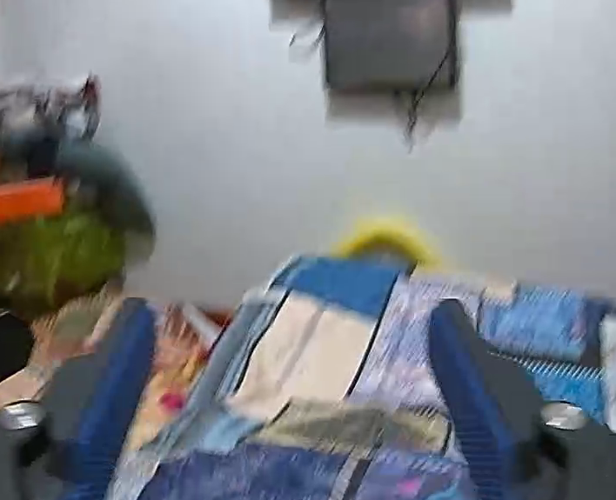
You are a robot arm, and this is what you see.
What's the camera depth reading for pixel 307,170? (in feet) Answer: 5.7 ft.
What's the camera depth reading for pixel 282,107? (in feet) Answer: 5.6 ft.
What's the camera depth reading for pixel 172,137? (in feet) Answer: 6.1 ft.
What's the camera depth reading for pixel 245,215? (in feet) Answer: 6.1 ft.
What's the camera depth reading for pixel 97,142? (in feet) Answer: 6.4 ft.
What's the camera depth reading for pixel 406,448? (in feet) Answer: 1.9 ft.
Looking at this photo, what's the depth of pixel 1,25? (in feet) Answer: 6.5 ft.
